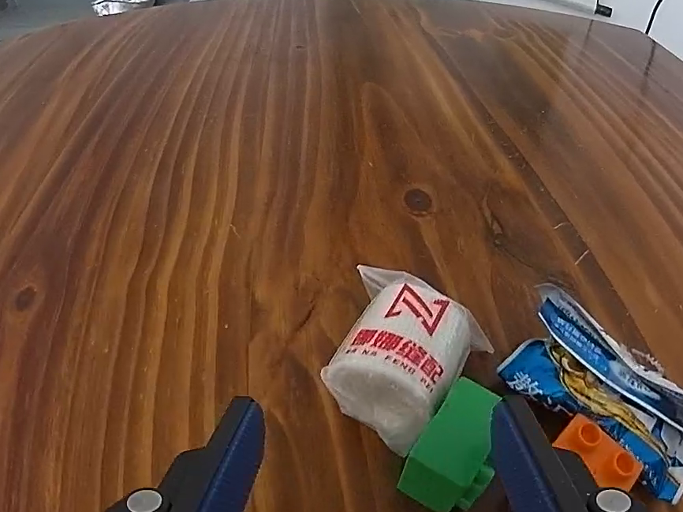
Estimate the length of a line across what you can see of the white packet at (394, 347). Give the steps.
Actual size ≈ 4.9 cm
Edges: (345, 413), (437, 291)
Apparent size = √((437 - 345)² + (413 - 291)²) = 153 px
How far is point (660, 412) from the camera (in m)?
0.143
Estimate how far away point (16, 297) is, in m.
0.187
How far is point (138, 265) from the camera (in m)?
0.206
